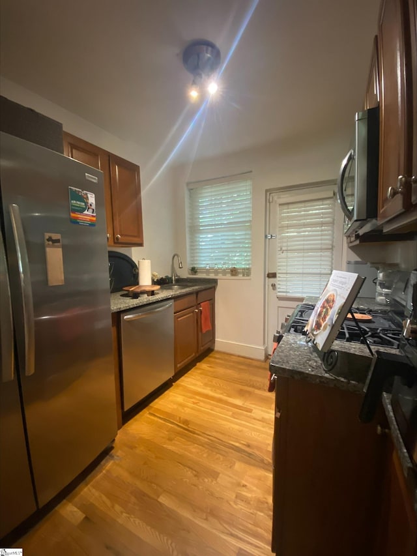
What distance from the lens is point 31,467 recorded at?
1108 millimetres

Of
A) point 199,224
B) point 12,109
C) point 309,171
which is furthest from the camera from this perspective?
point 199,224

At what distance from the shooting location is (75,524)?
1.14 m

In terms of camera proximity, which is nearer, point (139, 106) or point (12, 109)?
point (12, 109)

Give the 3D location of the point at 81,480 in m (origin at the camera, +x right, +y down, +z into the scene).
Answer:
(-0.78, 1.25, 1.37)

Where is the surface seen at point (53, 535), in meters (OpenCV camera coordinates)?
(-0.76, 1.26, 1.10)

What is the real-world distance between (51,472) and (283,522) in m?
1.17

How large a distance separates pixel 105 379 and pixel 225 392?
1.21m

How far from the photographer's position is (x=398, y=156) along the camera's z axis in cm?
66

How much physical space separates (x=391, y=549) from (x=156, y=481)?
1199 mm

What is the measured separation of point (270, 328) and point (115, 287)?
6.35 ft

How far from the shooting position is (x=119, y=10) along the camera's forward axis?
45.3 inches

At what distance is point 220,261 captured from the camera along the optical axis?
3115 mm

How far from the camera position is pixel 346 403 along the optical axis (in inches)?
30.2

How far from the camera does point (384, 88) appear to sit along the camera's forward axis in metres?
0.81

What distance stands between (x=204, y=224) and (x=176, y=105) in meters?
1.48

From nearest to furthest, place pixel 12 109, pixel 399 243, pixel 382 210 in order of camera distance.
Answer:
pixel 382 210, pixel 12 109, pixel 399 243

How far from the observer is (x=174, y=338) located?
232 centimetres

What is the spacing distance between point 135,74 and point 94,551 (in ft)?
8.97

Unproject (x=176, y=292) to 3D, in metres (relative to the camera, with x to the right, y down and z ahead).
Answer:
(-0.32, 0.15, 2.29)

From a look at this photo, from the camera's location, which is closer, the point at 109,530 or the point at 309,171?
the point at 109,530

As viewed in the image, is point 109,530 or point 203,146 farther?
point 203,146

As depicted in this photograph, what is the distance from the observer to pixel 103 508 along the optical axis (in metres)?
1.21
